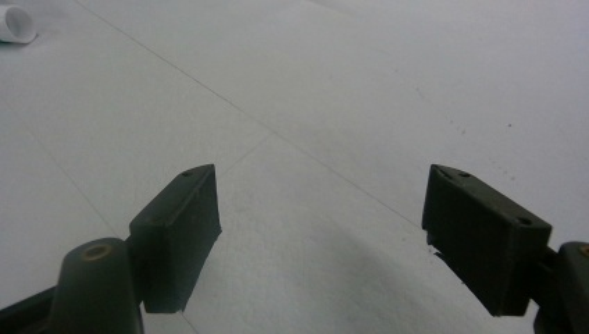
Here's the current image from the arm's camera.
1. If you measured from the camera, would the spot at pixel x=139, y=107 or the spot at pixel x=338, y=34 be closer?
spot at pixel x=139, y=107
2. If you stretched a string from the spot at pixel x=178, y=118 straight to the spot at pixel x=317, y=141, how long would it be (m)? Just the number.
0.085
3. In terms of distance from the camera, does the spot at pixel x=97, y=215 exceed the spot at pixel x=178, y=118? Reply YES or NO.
NO
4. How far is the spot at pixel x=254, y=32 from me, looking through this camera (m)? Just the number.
0.237
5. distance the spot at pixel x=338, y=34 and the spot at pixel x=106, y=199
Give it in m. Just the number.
0.195
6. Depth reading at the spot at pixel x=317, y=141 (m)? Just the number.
0.171
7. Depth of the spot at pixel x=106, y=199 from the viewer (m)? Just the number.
0.149
